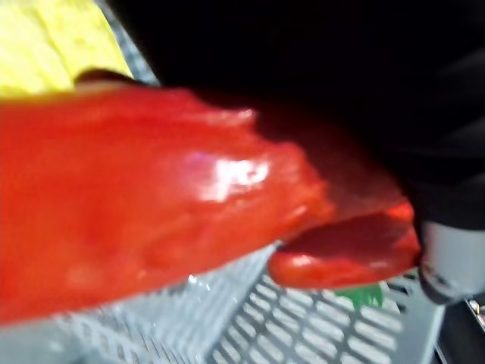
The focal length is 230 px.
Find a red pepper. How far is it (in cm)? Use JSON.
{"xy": [135, 189], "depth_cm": 5.4}
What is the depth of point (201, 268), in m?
0.06
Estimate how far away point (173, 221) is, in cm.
5.5
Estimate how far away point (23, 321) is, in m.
0.05
